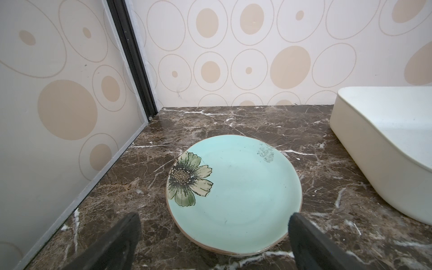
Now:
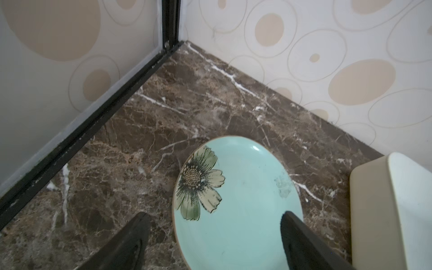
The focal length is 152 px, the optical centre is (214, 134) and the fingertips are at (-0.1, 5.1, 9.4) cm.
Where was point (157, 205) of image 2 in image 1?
[156, 210]
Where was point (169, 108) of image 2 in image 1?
[156, 145]
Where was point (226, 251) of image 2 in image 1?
[229, 218]
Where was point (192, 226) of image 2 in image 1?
[189, 210]
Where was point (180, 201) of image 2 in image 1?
[173, 193]
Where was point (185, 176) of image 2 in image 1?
[174, 176]
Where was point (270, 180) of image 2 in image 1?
[253, 155]
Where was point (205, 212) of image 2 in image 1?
[199, 197]
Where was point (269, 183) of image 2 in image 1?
[253, 157]
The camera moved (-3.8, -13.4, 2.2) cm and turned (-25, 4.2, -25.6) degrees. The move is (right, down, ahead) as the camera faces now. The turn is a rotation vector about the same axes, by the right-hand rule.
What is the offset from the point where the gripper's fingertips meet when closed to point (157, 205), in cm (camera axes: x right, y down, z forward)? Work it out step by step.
Match in image 1: (156, 210)
Lens distortion: small
Corrected for the turn = (156, 210) rotated by (25, -4.2, 25.6) degrees = (136, 109)
Disparity in y = 109 - 205 = -96 px
Pixels from centre = 109 - 134 = -25 px
Depth = (focal length * move down - pixels from centre * move ahead) / disparity = (152 * (-13.4) - (-25) * 2.2) / (-96) = (-2036.8 - (-55)) / (-96) = -1981.8 / (-96) = 20.6 cm
Right of the camera ~ -7.6 cm
Down from the camera ~ 9.0 cm
From the fingertips = (right, down, depth) - fingertips = (-7.6, 9.0, 20.6) - (-0.1, 5.1, 9.4) = (-7.5, 3.9, 11.2) cm
If I closed now, would that point be between the fingertips? no
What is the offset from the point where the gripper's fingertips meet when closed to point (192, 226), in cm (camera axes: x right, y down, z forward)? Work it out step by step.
Match in image 1: (189, 210)
Lens distortion: small
Corrected for the turn = (189, 210) rotated by (25, -4.2, 25.6) degrees = (166, 122)
Disparity in y = 122 - 226 = -104 px
Pixels from centre = 122 - 134 = -12 px
Depth = (focal length * move down - pixels from centre * move ahead) / disparity = (152 * (-13.4) - (-12) * 2.2) / (-104) = (-2036.8 - (-26.4)) / (-104) = -2010.4 / (-104) = 19.3 cm
Right of the camera ~ -2.8 cm
Down from the camera ~ 10.9 cm
From the fingertips = (right, down, depth) - fingertips = (-2.8, 10.9, 19.3) - (-0.1, 5.1, 9.4) = (-2.7, 5.8, 9.9) cm
If I closed now, would that point be between the fingertips? no
